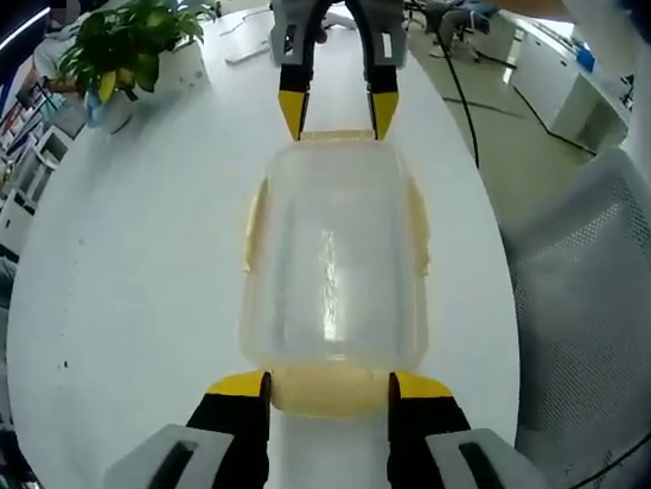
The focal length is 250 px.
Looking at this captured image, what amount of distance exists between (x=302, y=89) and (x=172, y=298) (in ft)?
0.772

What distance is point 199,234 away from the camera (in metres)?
0.256

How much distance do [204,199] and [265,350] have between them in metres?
0.193

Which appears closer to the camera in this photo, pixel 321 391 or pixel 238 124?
pixel 321 391

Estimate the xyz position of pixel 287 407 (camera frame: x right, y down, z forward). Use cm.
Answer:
(-2.0, 8.1, 10.5)

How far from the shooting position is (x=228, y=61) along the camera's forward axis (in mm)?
483

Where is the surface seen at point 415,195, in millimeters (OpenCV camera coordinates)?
(93, -52, 246)

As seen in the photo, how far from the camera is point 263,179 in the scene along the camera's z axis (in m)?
0.271

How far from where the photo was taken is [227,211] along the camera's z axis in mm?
265

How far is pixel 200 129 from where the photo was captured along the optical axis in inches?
13.64

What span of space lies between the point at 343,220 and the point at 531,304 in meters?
0.218

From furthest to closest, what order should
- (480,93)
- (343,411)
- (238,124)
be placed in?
(480,93), (238,124), (343,411)

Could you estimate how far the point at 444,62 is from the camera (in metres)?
1.838

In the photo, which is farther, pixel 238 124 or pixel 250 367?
pixel 238 124

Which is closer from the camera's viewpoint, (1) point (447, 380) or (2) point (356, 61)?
(1) point (447, 380)

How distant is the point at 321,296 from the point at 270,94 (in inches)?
13.96

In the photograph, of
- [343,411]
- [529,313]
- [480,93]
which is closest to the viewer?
[343,411]

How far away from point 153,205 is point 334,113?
286 mm

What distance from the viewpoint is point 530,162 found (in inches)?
48.44

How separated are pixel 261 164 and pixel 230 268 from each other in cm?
13.5

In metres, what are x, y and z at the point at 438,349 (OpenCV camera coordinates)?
(0.096, 0.089, 0.185)

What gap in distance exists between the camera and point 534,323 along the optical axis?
181mm

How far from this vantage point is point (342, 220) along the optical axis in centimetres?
23.5
